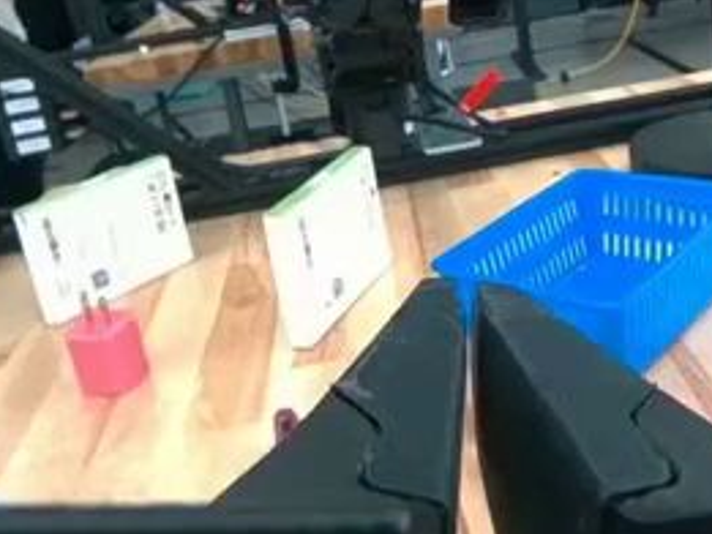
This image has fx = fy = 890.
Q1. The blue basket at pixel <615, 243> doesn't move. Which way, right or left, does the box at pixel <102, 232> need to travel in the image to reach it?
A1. right

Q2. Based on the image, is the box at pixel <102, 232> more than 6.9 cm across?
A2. Yes

